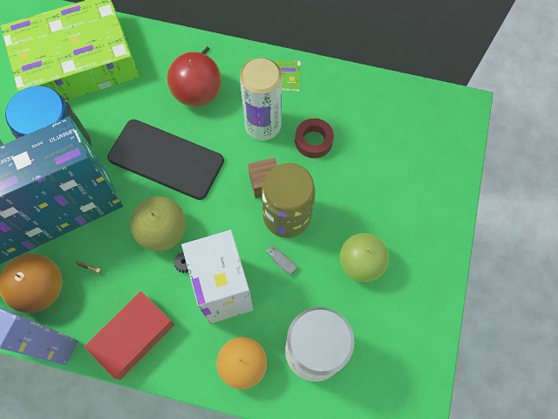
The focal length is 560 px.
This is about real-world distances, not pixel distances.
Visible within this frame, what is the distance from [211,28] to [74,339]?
708mm

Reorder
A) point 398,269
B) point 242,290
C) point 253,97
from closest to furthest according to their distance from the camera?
point 242,290 → point 253,97 → point 398,269

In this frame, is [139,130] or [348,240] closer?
[348,240]

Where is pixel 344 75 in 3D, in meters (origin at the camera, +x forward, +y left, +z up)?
(0.863, -0.101, 0.204)

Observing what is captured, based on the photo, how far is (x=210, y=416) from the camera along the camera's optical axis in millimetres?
1447

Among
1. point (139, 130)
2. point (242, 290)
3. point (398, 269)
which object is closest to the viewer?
point (242, 290)

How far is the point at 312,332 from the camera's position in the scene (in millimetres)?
619

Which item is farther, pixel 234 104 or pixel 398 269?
pixel 234 104

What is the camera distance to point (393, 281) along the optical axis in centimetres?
75.1

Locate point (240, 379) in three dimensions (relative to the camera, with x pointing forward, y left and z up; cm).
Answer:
(65.9, 4.5, -19.8)

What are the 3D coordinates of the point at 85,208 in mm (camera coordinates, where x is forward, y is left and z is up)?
(737, 252, 2)

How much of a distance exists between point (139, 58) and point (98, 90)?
0.266 ft

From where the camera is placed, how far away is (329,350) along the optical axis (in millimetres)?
612

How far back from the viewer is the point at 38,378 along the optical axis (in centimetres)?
147.8

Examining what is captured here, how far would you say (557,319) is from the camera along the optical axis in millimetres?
1539

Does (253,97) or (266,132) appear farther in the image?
(266,132)

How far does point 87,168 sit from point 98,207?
0.105 metres

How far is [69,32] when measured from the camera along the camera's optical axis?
82.2cm

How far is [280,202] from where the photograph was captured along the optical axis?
67.2cm

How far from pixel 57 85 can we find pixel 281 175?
1.205ft

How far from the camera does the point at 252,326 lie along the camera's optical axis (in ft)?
2.394

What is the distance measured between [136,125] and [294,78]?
24.6 cm

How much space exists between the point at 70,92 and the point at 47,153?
22.5 centimetres
